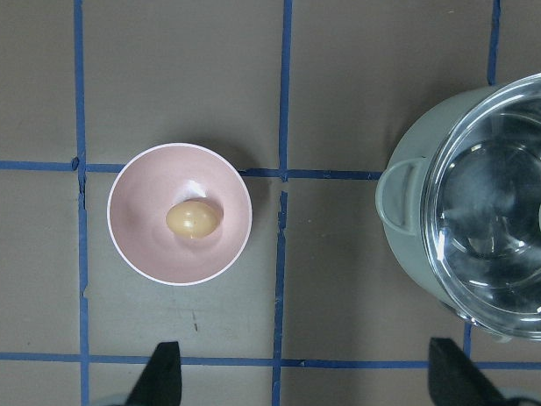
Tell me how far into the scene the spot at pixel (74, 235) sits, measured from the camera.
Answer: approx. 0.489 m
How far is the spot at pixel (356, 375) from me, looking through this camera?
Answer: approx. 0.513 m
Can you tell how far the spot at pixel (244, 53) is from the camera?
Answer: approx. 0.472 m
does the spot at pixel (307, 38) sit further than 1 m away from the lens
(yes/no)
Answer: no
What's the as-the-crow-flies distance from the spot at pixel (74, 235) to the spot at pixel (191, 200)?
Answer: approx. 0.148 m
Measure how far the spot at pixel (307, 38) and the spot at pixel (407, 145) are from each other.
Answer: approx. 0.171 m
From where this photo was taken, how far away is the spot at pixel (191, 200)?
Answer: approx. 0.482 m
